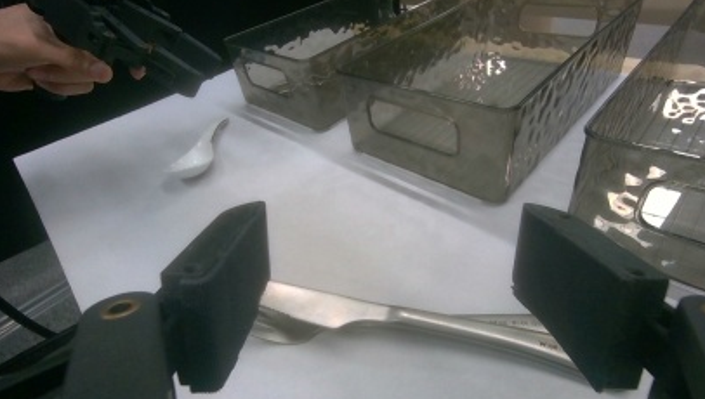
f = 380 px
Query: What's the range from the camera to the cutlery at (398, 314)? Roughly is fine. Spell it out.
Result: eight inches
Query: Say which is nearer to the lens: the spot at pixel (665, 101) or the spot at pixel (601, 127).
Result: the spot at pixel (601, 127)
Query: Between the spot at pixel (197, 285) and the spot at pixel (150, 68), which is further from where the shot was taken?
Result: the spot at pixel (150, 68)
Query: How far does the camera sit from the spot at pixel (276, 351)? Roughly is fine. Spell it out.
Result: eight inches
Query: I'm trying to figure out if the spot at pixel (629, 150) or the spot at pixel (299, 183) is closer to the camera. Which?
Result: the spot at pixel (629, 150)
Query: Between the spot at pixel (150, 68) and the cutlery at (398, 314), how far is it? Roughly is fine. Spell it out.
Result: eleven inches
